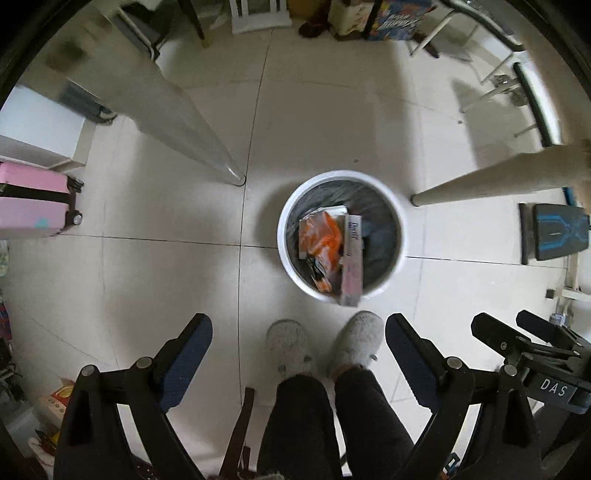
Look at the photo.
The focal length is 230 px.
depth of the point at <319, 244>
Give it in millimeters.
About 406 millimeters
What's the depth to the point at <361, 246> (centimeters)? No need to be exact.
About 41 centimeters
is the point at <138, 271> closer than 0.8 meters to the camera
Yes
